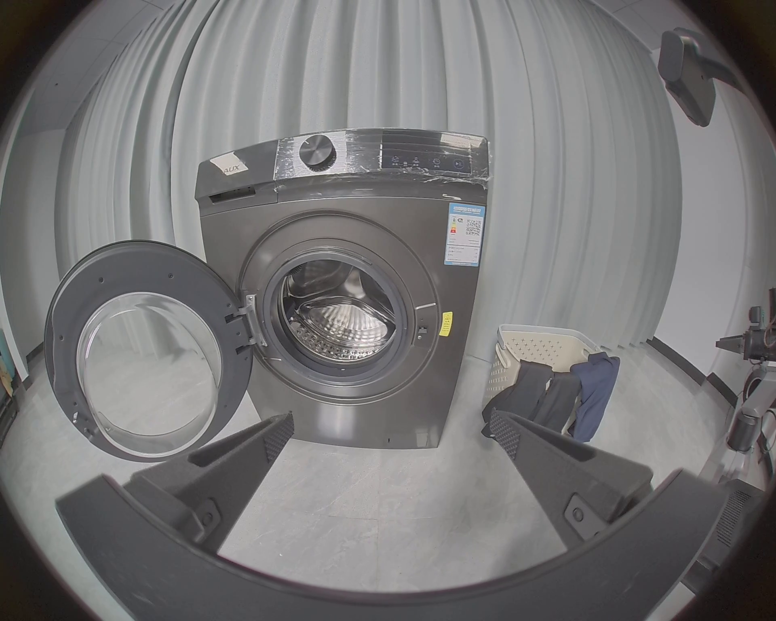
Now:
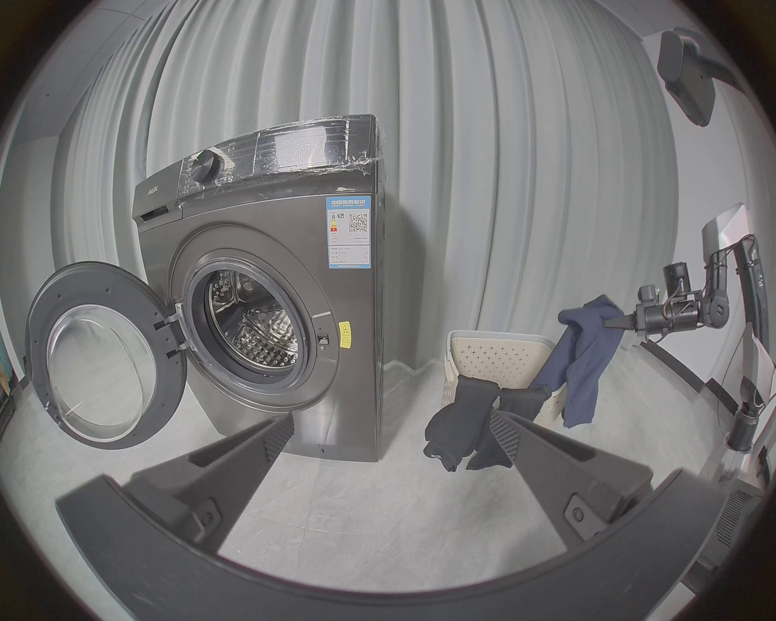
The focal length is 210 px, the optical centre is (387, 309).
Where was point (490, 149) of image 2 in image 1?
[529, 162]
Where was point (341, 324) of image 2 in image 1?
[445, 314]
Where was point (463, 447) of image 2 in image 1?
hidden
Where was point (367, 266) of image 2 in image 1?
[476, 264]
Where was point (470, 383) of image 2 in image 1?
[530, 366]
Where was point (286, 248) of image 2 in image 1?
[404, 244]
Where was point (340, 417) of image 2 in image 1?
[415, 406]
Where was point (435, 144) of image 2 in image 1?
hidden
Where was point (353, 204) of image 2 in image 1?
[471, 212]
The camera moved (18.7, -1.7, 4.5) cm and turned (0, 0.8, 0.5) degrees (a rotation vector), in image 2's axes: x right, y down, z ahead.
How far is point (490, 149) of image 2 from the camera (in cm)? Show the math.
In image 1: (529, 162)
Lens distortion: too large to triangulate
Depth by eye ≈ 60.9 cm
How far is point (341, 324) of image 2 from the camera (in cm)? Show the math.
In image 1: (445, 314)
Lens distortion: small
Without the rotation = (445, 314) rotated by (0, -0.8, -0.5) degrees = (442, 313)
Disparity in x = 442 − 341 = 101 px
Pixels from centre = 442 − 387 = 55 px
Depth = (focal length × move right − pixels from centre × move ahead) / disparity = (210 × 18.7 − 55 × 4.5) / 101 = (3927 − 247.5) / 101 = 3679.5 / 101 = 36.4 cm
